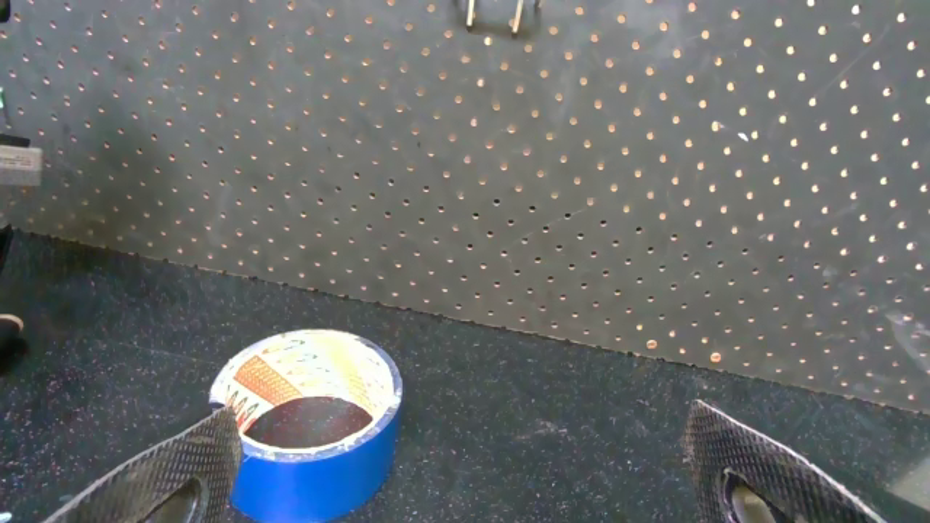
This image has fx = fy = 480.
> Between saying the pegboard seen at <625, 180> is on the photo's right and saying it is on the photo's left, which is the mistake, the first or the second?
the second
> Should a planner that only sees the right half of the picture be able to grasp the pegboard seen at <625, 180>?
yes
